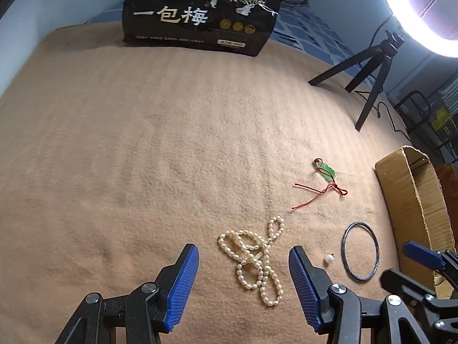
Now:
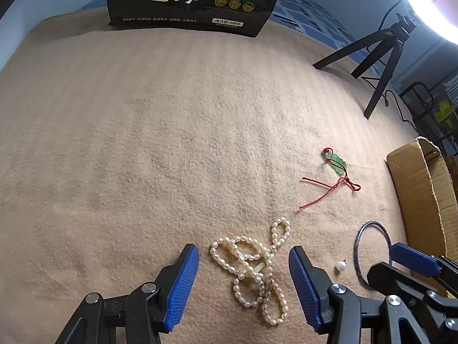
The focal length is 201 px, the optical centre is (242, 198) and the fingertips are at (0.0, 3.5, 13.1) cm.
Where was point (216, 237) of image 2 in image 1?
[224, 230]
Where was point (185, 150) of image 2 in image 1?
[198, 159]
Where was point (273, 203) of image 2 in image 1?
[270, 204]
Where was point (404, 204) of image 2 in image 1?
[391, 207]
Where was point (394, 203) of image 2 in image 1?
[381, 207]
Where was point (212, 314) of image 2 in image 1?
[218, 294]
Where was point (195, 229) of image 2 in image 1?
[206, 223]
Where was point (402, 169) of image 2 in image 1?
[388, 175]
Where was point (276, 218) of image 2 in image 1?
[272, 216]
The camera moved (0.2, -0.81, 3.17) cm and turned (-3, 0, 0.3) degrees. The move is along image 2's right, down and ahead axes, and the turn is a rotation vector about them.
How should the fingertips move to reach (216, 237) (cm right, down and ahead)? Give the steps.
In image 1: (224, 230)
Lens distortion: small
Corrected for the turn = (224, 230) rotated by (3, 0, -0.3) degrees = (224, 219)
Shift in y = 219 − 237 = -18 px
Pixels from centre = 219 − 198 = 21 px
Depth = (focal length × move down − pixels from centre × move ahead) / shift = (201 × (-0.81) − 21 × 3.17) / (-18) = (-162.81 − 66.57) / (-18) = -229.38 / (-18) = 12.7 cm
Right of the camera = (x − centre x) × depth / focal length = (216 − 242) × 12.7 / 201 = -1.6 cm
Down from the camera = (y − centre y) × depth / focal length = (237 − 198) × 12.7 / 201 = 2.5 cm
Offset = (right, down, depth) − fingertips = (-1.6, 2.5, 12.7) − (0.0, 3.5, 13.1) = (-1.6, -1.0, -0.4) cm
Is that point where the fingertips would close? yes
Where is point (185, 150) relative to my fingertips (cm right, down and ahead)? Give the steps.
In image 1: (198, 159)
Lens distortion: too large to triangulate
Estimated depth ≈ 14.2 cm
Right of the camera ≈ -4.2 cm
Down from the camera ≈ -3.5 cm
Offset = (right, down, depth) − fingertips = (-4.2, -3.5, 14.2) − (0.0, 3.5, 13.1) = (-4.2, -7.0, 1.1) cm
Is that point where the fingertips would close? no
